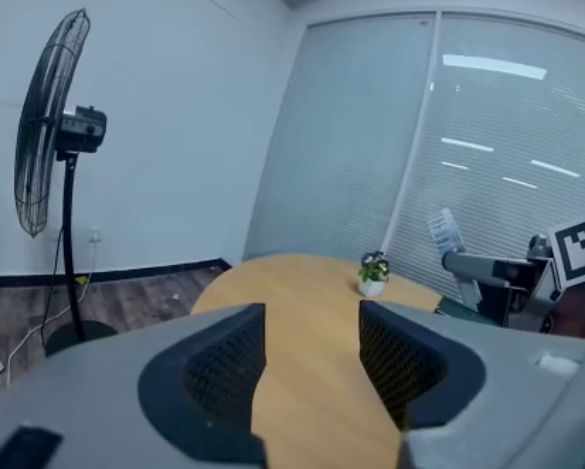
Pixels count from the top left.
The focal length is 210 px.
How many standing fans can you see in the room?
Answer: There is one standing fan.
Checking: how far is the point at (356, 339) from the point at (166, 173), in cm? Write numbers in words.
Answer: one hundred fifty-four centimetres
Is it the case that the point at (411, 111) is closer to the camera than the point at (356, 339)? Reply YES or NO.
Answer: NO
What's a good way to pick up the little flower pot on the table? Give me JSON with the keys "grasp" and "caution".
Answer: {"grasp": "hold the white pot gently around its sides", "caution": "keep it upright and avoid squeezing the flowers or leaves"}
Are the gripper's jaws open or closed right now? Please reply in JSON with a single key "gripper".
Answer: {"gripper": "open"}
From the camera's point of view, is the point at (354, 112) more than 290 centimetres away? Reply YES or NO.
Answer: NO
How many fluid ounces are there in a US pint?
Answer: 16 US fluid ounces
Does the table near (300, 299) appear deeper in the image than the point at (332, 68)? Reply YES or NO.
Answer: NO
